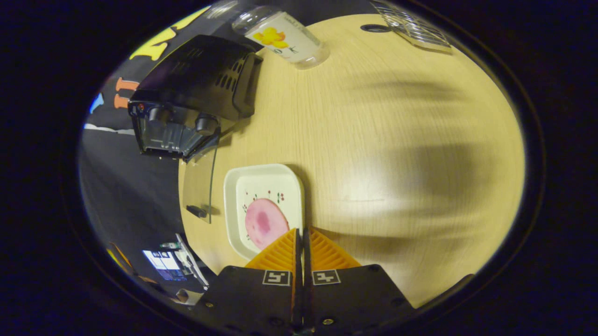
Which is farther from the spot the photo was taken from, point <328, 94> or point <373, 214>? point <328, 94>
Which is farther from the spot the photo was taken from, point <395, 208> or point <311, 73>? point <311, 73>
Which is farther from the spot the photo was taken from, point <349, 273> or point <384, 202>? point <384, 202>
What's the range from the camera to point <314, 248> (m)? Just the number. 0.106
